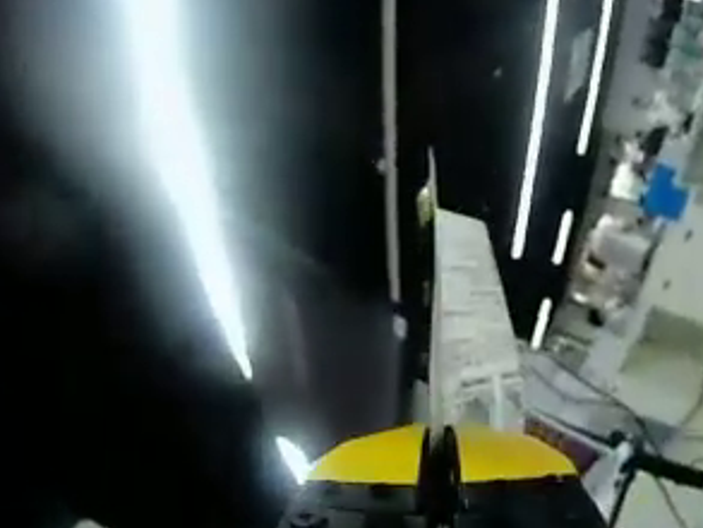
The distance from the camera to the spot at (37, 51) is 1582 mm.
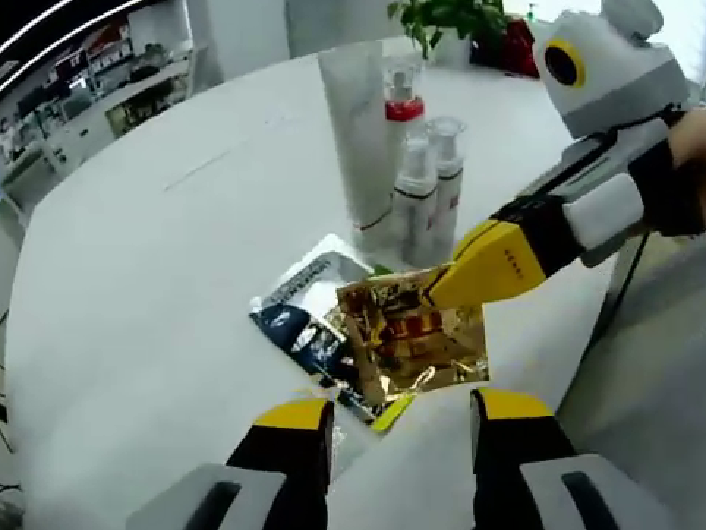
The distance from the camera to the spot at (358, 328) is 141 mm.
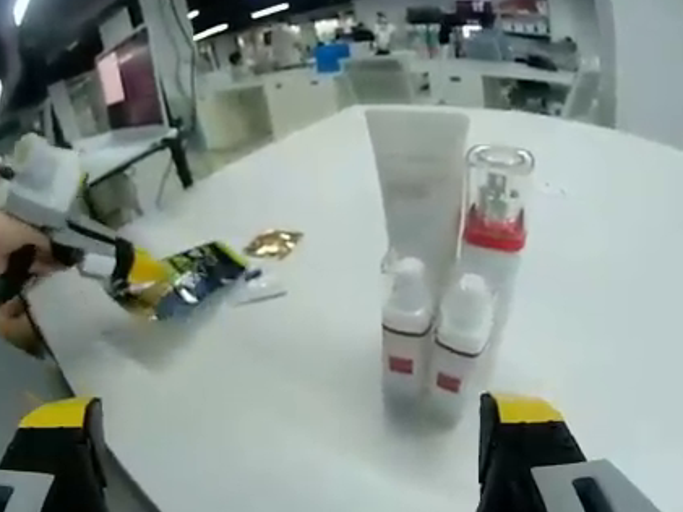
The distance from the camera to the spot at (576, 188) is 478 mm.
